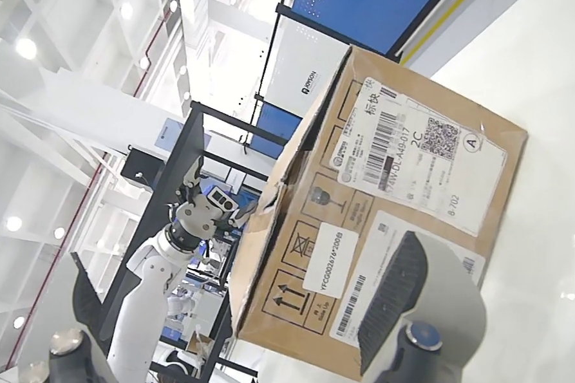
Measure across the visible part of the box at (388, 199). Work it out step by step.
True size ≈ 23.4 cm
Edges: (308, 362), (444, 87)
Size in pixels = √((444 − 308)² + (362 − 87)²) = 307 px
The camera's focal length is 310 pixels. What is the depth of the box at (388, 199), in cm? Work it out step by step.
Distance = focal length × true size ÷ size in pixels = 310 × 23.4 ÷ 307 = 23.6 cm
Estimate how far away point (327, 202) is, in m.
0.225
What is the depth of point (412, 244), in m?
0.094
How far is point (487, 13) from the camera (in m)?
1.536
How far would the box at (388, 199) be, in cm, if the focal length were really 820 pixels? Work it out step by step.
Distance = focal length × true size ÷ size in pixels = 820 × 23.4 ÷ 307 = 62.5 cm
